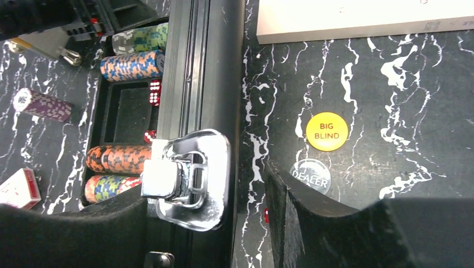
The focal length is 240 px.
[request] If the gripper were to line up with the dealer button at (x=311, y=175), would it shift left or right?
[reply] Right.
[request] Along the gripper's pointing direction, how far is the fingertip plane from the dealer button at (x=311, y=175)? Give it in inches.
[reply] 2.7 inches.
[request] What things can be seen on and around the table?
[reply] A black case with silver latches, poker chips, red dice, a yellow button, a white button, a card deck and gripper fingers.
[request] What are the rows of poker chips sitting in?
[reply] The rows of chips are sitting in the open black case.
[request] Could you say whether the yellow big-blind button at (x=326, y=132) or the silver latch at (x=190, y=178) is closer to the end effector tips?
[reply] The silver latch.
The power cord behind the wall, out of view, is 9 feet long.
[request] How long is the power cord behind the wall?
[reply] 9 feet
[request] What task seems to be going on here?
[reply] A poker set seems to be getting packed into or unpacked from its case.
